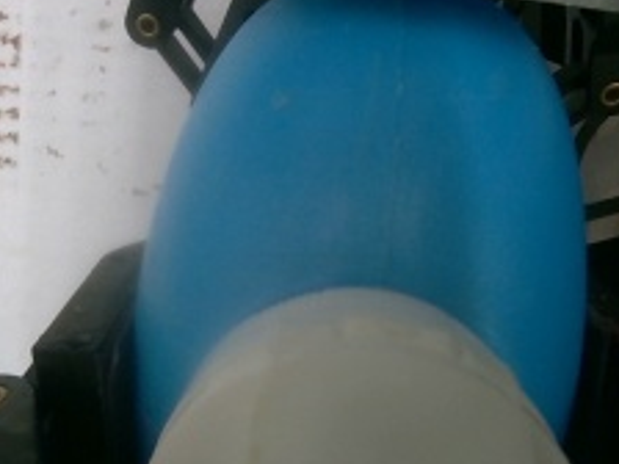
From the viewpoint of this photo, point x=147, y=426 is 3 inches away.
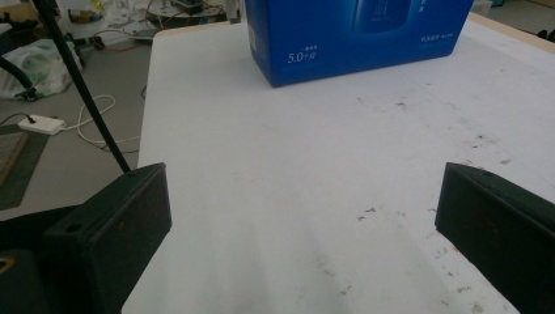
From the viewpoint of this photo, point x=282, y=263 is 6 inches away.
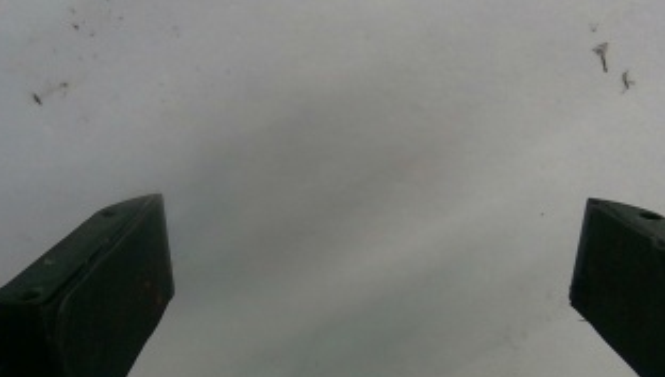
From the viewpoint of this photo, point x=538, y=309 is 7 inches away.
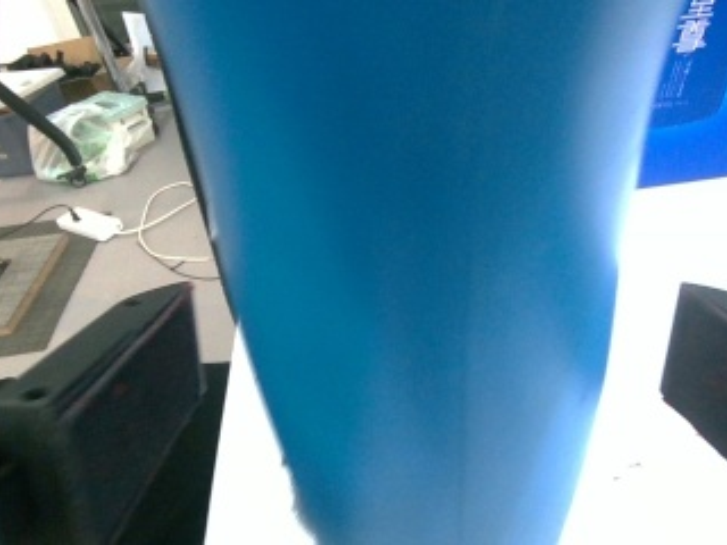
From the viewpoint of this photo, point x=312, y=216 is 3 inches away.
